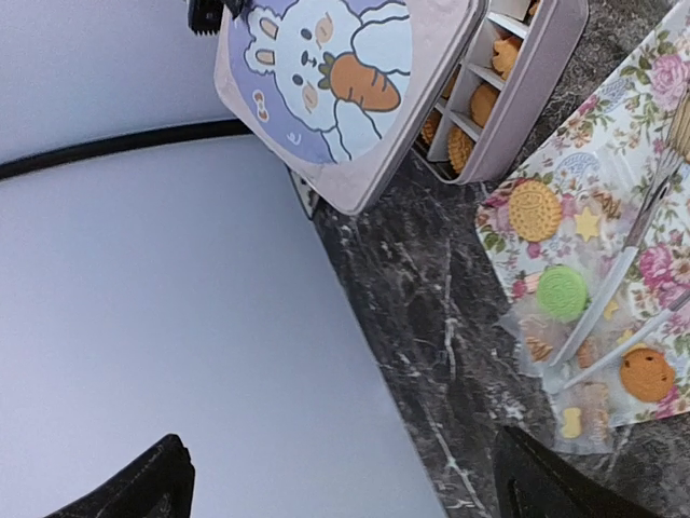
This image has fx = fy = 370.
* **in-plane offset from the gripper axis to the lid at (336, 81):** 3 mm left, 102 mm up
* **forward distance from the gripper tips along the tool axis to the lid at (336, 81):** 161 mm
